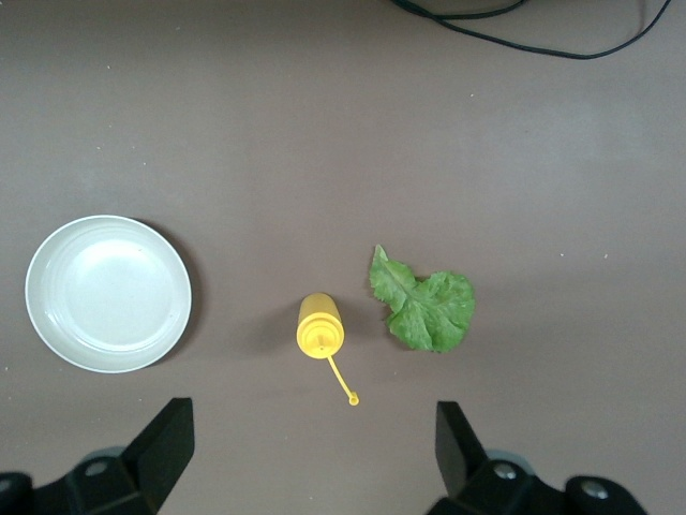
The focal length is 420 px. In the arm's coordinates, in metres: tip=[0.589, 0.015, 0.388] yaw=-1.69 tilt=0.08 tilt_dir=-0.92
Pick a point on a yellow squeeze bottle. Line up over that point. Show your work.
Yellow squeeze bottle: at (321, 326)
Going straight down, the gripper lands at: (317, 287)
Offset right in the picture ~ 0.002 m
Offset up in the picture ~ -0.020 m
Picture right, in the arm's axes = (cos(yaw), sin(yaw)) = (cos(-1.69), sin(-1.69)) = (-0.119, -0.993)
Picture up, in the arm's axes = (-sin(yaw), cos(yaw)) = (0.993, -0.119)
Move = offset right * picture right + offset up * picture up = 0.002 * (-0.119, -0.993) + (-0.020) * (0.993, -0.119) = (-0.020, 0.000) m
Target = tip + move = (0.589, 0.015) + (-0.020, 0.000) = (0.569, 0.015) m
Length of the move = sqrt((-0.020)**2 + 0.000**2) = 0.02000 m
Lined up to begin with (within 0.02 m)? 0.02000 >= 0.02, so no
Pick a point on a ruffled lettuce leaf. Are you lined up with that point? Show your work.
Ruffled lettuce leaf: at (426, 305)
Going straight down, the gripper lands at: (317, 287)
Offset right in the picture ~ 0.143 m
Offset up in the picture ~ -0.025 m
Picture right, in the arm's axes = (cos(yaw), sin(yaw)) = (cos(-1.69), sin(-1.69)) = (-0.119, -0.993)
Picture up, in the arm's axes = (-sin(yaw), cos(yaw)) = (0.993, -0.119)
Move = offset right * picture right + offset up * picture up = 0.143 * (-0.119, -0.993) + (-0.025) * (0.993, -0.119) = (-0.042, -0.139) m
Target = tip + move = (0.589, 0.015) + (-0.042, -0.139) = (0.547, -0.124) m
Length of the move = sqrt((-0.042)**2 + (-0.139)**2) = 0.145 m
Lined up (within 0.02 m)? 0.145 >= 0.02, so no
